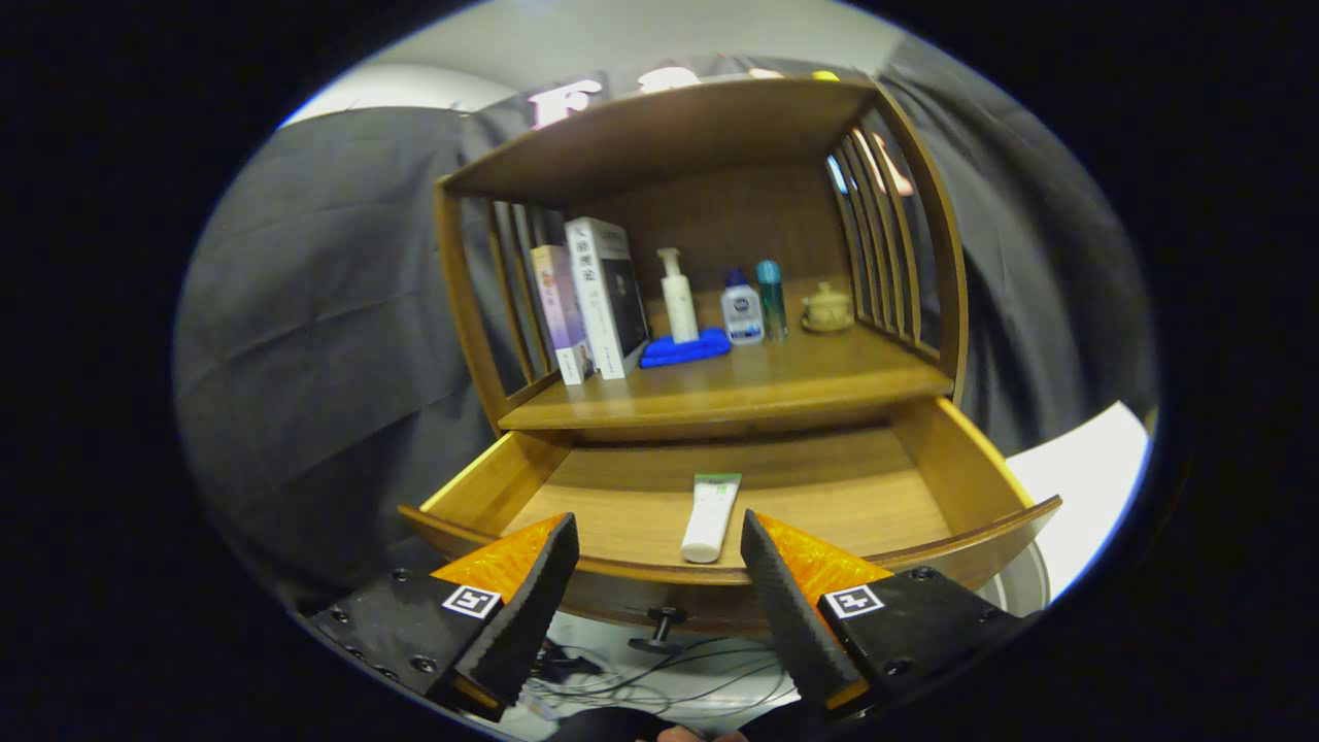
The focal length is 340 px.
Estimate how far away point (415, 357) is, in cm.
76.3
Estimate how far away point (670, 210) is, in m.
0.571
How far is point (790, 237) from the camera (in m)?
0.536
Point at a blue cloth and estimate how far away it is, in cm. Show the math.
Pixel: (666, 351)
Edge pixels: (642, 355), (727, 339)
Size in the image = √((727 − 642)² + (355 − 339)²) = 86 px
True size ≈ 13.0 cm
Distance from the camera = focal length × true size / size in the image = 340 × 13.0 / 86 = 51.4 cm
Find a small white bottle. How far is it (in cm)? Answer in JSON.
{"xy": [744, 326], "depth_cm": 51.3}
